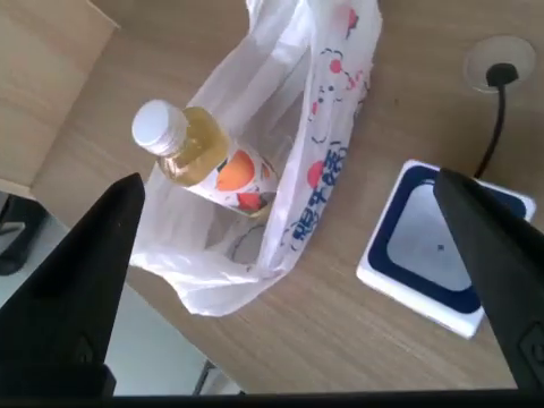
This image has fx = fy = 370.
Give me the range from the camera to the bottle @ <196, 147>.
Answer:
11.7 inches
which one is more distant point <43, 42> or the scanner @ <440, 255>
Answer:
point <43, 42>
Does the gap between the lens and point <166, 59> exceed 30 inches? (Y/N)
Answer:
N
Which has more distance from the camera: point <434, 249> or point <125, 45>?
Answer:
point <125, 45>
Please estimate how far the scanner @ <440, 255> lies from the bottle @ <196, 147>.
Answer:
8.1 inches
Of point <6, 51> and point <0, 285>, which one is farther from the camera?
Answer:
point <0, 285>
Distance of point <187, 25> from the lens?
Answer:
22.0 inches
